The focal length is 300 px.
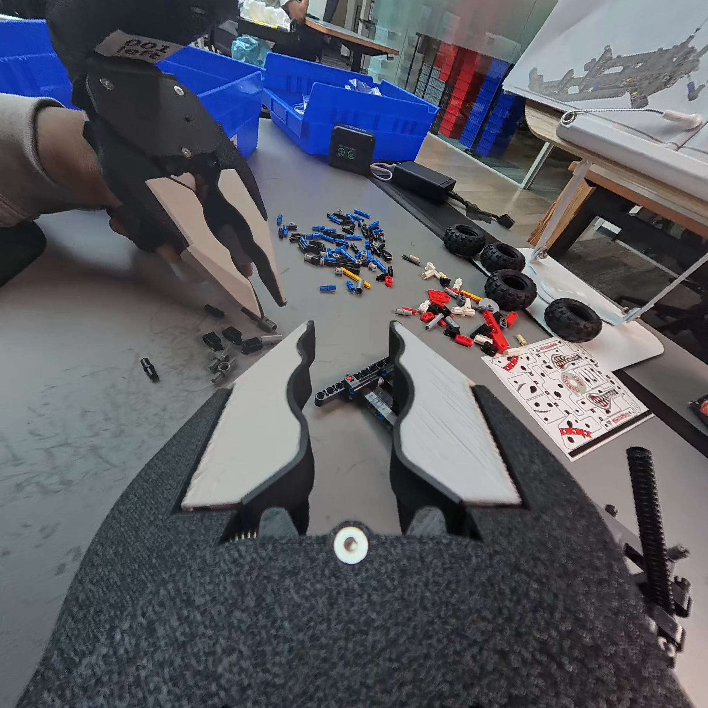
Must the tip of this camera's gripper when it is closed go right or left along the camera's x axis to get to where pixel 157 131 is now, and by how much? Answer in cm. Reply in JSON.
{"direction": "left", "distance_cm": 11.8}

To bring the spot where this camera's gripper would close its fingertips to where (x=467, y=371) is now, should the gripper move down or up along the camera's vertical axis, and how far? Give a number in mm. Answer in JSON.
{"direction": "down", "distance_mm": 30}

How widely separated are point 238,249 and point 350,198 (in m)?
0.284

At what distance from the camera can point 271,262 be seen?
8.88 inches

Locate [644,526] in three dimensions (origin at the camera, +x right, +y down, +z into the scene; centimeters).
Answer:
(11.5, 6.8, 11.8)

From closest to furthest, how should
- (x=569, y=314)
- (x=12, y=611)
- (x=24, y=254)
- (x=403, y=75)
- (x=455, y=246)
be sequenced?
(x=12, y=611) < (x=24, y=254) < (x=569, y=314) < (x=455, y=246) < (x=403, y=75)

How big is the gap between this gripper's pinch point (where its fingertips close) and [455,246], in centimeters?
30.8

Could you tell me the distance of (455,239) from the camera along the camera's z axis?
39.4 centimetres

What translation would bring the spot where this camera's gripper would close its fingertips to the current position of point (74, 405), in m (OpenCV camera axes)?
(-0.163, 0.044, 0.020)

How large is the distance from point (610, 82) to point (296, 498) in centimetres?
43.9

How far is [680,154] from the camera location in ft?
0.785

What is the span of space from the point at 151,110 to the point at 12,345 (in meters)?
0.169

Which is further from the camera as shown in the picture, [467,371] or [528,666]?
[467,371]

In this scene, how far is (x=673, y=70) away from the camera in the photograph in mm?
253

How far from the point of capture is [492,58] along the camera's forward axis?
3.613 metres

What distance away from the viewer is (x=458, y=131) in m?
4.387

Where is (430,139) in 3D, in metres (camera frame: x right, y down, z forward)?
(1.072, -2.990, 4.141)

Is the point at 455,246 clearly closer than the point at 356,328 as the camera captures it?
No

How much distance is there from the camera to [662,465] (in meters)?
0.243

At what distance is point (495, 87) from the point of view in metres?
3.685

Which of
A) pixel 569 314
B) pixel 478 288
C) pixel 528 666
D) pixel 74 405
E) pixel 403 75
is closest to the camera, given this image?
pixel 528 666

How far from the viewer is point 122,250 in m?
0.268

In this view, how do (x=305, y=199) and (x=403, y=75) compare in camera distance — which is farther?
(x=403, y=75)

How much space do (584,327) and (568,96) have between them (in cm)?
23.4

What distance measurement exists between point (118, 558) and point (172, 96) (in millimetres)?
253

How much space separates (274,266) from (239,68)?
0.433 m

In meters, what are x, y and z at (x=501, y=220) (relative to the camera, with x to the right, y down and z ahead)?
(0.260, -0.236, 0.525)
